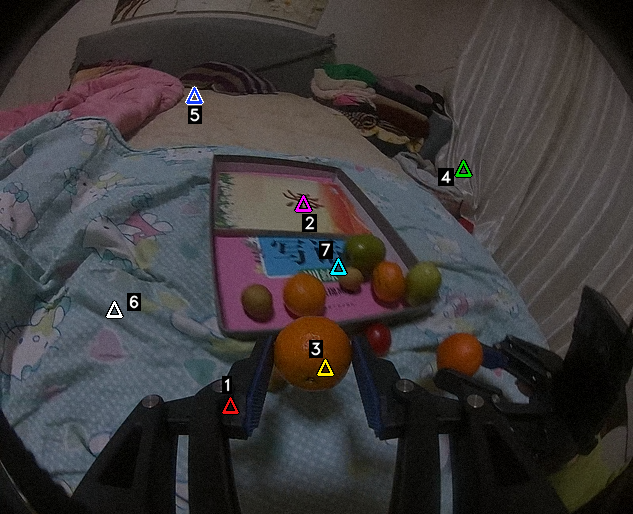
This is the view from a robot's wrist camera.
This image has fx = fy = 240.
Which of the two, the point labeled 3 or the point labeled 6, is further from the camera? The point labeled 6.
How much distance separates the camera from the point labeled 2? Around 12.8 inches.
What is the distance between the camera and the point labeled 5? Around 33.5 inches.
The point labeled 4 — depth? Around 55.6 inches.
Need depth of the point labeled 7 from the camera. Around 10.7 inches.
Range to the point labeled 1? Around 2.7 inches.
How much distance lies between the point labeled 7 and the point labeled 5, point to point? Around 48.7 inches.
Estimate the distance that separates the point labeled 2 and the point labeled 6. Around 10.5 inches.
